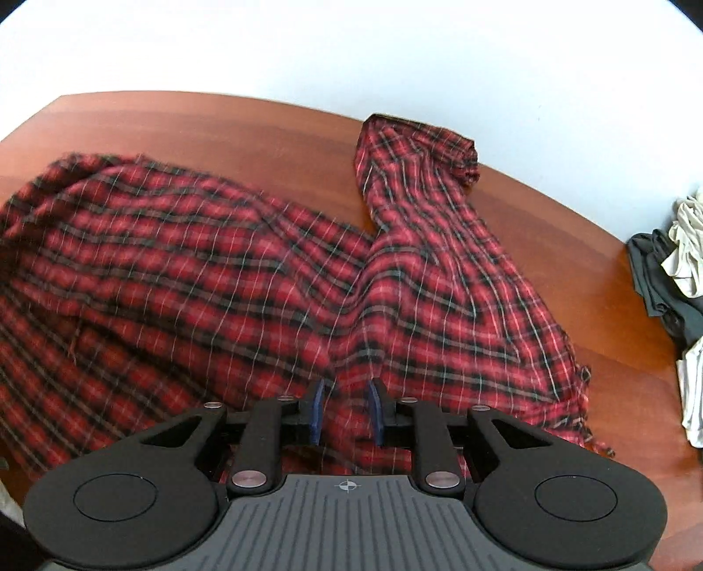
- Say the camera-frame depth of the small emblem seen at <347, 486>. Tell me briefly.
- I'd estimate 55 millimetres.
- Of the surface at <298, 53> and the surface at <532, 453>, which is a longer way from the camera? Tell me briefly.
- The surface at <298, 53> lies farther out.
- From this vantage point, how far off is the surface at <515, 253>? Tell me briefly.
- Roughly 426 millimetres.
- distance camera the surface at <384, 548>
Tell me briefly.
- Approximately 40 millimetres.
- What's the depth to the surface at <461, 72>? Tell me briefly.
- Looks like 386 millimetres.
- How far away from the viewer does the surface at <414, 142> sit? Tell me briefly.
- Its depth is about 441 millimetres.
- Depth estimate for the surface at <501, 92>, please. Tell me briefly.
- 392 millimetres or so.
